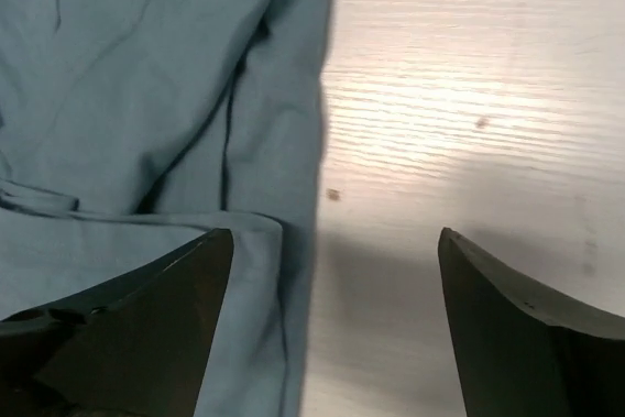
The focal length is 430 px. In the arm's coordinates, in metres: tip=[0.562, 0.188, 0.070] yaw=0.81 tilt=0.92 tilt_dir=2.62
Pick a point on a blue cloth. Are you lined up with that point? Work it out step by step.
Blue cloth: at (162, 44)
Where the gripper would land if lowered vertically: (370, 229)
Offset right in the image ~ -0.109 m
Offset up in the image ~ 0.092 m
Image right, in the arm's axes = (cos(yaw), sin(yaw)) = (cos(0.81), sin(0.81)) = (0.689, 0.724)
Image up, in the arm's axes = (-sin(yaw), cos(yaw)) = (-0.724, 0.689)
Move = offset right * image right + offset up * image up = -0.109 * (0.689, 0.724) + 0.092 * (-0.724, 0.689) = (-0.142, -0.016) m
Target = tip + move = (0.562, 0.188) + (-0.142, -0.016) = (0.420, 0.172) m
Length of the move = sqrt((-0.142)**2 + (-0.016)**2) = 0.143 m
Lined up (within 0.02 m)? 0.143 >= 0.02, so no
